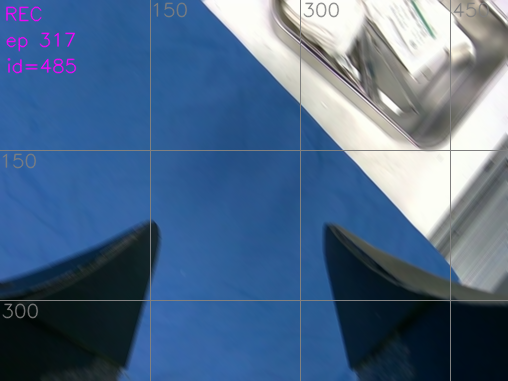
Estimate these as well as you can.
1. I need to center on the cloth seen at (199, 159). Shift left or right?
Left.
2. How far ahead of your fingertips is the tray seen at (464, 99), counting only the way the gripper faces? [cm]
22.3 centimetres.
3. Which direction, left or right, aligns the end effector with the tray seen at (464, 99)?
Right.
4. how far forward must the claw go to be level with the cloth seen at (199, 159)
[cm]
16.8 centimetres.
